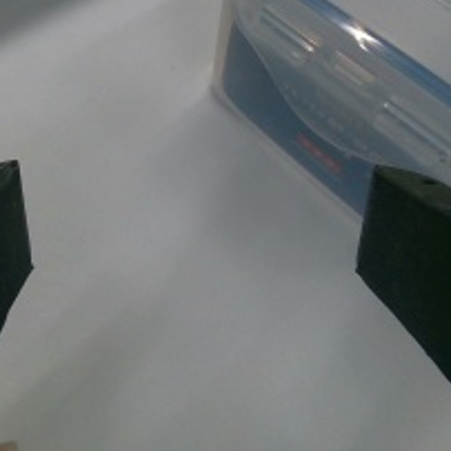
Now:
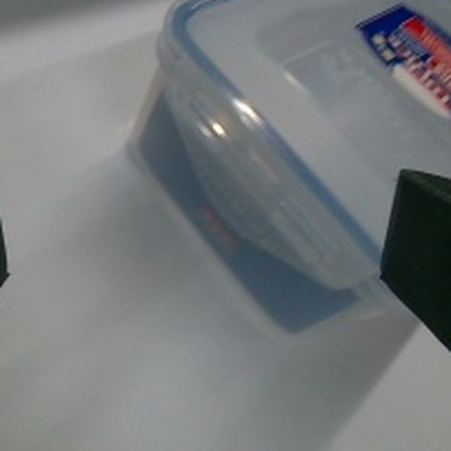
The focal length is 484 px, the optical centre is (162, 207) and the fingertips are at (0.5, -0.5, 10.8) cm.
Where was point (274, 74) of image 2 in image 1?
out of view
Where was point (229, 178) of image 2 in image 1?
[320, 93]
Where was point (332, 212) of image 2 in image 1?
[446, 101]
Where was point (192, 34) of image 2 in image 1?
out of view
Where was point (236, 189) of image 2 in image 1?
[330, 104]
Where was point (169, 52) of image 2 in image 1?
out of view
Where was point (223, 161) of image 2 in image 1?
[309, 74]
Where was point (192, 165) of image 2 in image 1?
[278, 90]
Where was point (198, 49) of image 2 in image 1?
out of view
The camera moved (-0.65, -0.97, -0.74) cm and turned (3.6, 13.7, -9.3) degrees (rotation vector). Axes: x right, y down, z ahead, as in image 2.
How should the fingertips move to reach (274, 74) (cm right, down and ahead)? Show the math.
Same point in image 1: out of view, so can't triangulate
Depth ≈ 15.2 cm
Right of the camera = (x - centre x) · depth / focal length = (274 - 162) · 15.2 / 484 = 3.5 cm
Down from the camera = (y - centre y) · depth / focal length = (74 - 207) · 15.2 / 484 = -4.2 cm
Offset = (right, down, depth) - fingertips = (3.5, -4.2, 15.2) - (0.5, -0.5, 10.8) = (3.0, -3.7, 4.4) cm
Between the fingers? no
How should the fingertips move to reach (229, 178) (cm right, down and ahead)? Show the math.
Same point in image 1: (320, 93)
Lens distortion: small
With the camera's turn undone = (320, 93) rotated by (-3.6, -13.7, 9.3) degrees = (211, 146)
Disparity in y = 146 - 178 = -32 px
Pixels from centre = 146 - 207 = -61 px
Depth = (focal length · move down - pixels from centre · move ahead) / disparity = (484 · (-0.97) - (-61) · (-0.74)) / (-32) = (-469.48 - 45.14) / (-32) = -514.62 / (-32) = 16.1 cm
Right of the camera = (x - centre x) · depth / focal length = (229 - 162) · 16.1 / 484 = 2.2 cm
Down from the camera = (y - centre y) · depth / focal length = (178 - 207) · 16.1 / 484 = -1.0 cm
Offset = (right, down, depth) - fingertips = (2.2, -1.0, 16.1) - (0.5, -0.5, 10.8) = (1.7, -0.5, 5.3) cm
Between the fingers? no
